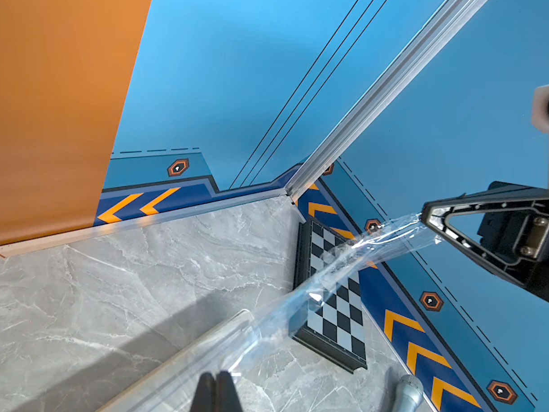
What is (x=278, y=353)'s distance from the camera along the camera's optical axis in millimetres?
559

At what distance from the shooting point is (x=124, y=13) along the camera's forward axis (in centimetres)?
28.2

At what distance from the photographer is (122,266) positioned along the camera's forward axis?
472mm

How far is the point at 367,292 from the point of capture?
855 mm

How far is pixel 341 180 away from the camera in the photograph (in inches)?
34.24

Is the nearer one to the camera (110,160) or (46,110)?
(46,110)

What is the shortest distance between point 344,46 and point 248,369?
1.787 ft

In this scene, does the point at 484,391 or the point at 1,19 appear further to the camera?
the point at 484,391

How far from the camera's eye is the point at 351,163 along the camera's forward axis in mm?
848

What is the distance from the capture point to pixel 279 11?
0.409m

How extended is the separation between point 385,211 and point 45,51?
748 millimetres

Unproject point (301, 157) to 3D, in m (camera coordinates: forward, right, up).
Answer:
(0.845, 0.064, 0.122)

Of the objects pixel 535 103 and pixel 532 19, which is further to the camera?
pixel 532 19

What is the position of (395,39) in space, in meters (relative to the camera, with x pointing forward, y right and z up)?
(0.653, 0.226, 0.301)

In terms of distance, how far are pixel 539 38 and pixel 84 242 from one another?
84.7 centimetres

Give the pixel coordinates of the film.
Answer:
(346, 260)

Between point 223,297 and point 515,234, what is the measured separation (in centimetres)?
42.7

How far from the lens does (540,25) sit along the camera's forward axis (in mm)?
623
